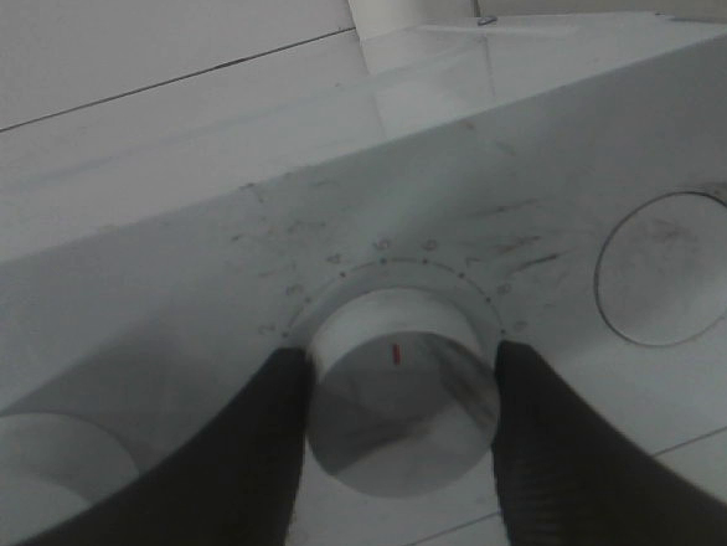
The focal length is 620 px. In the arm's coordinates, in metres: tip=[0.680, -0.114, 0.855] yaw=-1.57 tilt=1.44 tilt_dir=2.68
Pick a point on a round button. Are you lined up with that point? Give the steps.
Round button: at (671, 273)
Where the gripper would land if lowered straight down: (397, 392)
Gap right in the picture ≈ -0.006 m (as if seen from straight overhead; perspective puts the point's pixel right of the landing spot)
Gap up in the picture ≈ -0.009 m (as if seen from straight overhead; perspective puts the point's pixel above the landing spot)
Picture right, in the arm's axes = (cos(yaw), sin(yaw)) = (cos(-1.57), sin(-1.57)) = (0.001, -1.000)
Picture up, in the arm's axes = (-sin(yaw), cos(yaw)) = (1.000, 0.001)
Move = gap right × picture right + gap up × picture up = -0.006 × (0.001, -1.000) + (-0.009) × (1.000, 0.001) = (-0.009, 0.006) m
Goal = tip + move = (0.680, -0.114) + (-0.009, 0.006) = (0.671, -0.108) m
Length of the move = √((-0.009)² + 0.006²) = 0.011 m
Lined up (within 0.02 m)? 0.011 < 0.02, so yes
